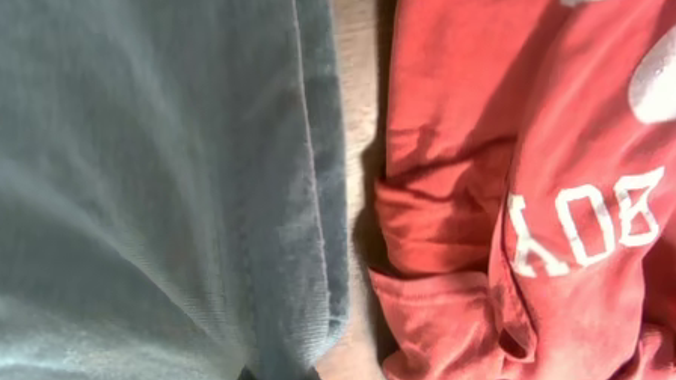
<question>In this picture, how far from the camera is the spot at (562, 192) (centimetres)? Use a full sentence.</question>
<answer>The distance between the lens and the spot at (562, 192) is 19.4 centimetres.</answer>
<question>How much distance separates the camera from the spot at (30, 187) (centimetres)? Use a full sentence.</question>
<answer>The range from the camera to the spot at (30, 187) is 17.2 centimetres.</answer>
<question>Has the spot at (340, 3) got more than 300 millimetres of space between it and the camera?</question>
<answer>No.</answer>
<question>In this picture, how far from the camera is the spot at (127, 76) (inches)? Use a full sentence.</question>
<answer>Measured from the camera, the spot at (127, 76) is 6.4 inches away.</answer>
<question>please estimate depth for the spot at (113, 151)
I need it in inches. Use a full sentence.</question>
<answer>The depth of the spot at (113, 151) is 6.7 inches.</answer>
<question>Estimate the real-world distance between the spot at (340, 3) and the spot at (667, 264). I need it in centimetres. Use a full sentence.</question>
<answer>Going straight from the spot at (340, 3) to the spot at (667, 264) covers 22.1 centimetres.</answer>
